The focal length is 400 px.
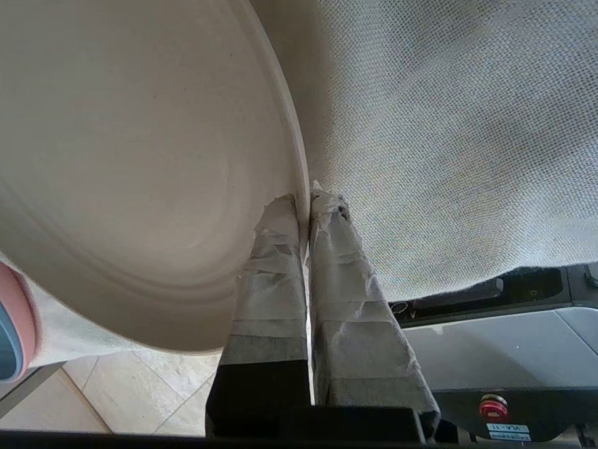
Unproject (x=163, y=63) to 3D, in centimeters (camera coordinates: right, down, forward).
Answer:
(-4.7, -5.6, 13.8)

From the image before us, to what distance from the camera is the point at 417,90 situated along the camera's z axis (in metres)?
0.116

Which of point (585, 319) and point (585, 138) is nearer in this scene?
point (585, 138)

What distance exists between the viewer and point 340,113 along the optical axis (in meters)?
0.123

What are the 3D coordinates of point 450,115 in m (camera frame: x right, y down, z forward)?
(0.043, -0.031, 0.118)

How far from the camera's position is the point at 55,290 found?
19.8 centimetres

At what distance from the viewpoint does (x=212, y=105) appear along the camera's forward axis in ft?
0.453

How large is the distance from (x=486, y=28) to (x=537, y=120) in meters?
0.029

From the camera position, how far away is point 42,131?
178mm

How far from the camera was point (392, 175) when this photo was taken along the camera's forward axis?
0.133m

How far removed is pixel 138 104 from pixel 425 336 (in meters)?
0.394

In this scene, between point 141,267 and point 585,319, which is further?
point 585,319

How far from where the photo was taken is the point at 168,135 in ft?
0.508

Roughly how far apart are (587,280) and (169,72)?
409 millimetres

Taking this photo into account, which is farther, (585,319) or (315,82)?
(585,319)

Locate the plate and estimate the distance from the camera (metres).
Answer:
(88, 156), 0.178 metres

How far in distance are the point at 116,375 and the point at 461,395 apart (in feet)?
4.370

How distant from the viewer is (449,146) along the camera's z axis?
0.408ft
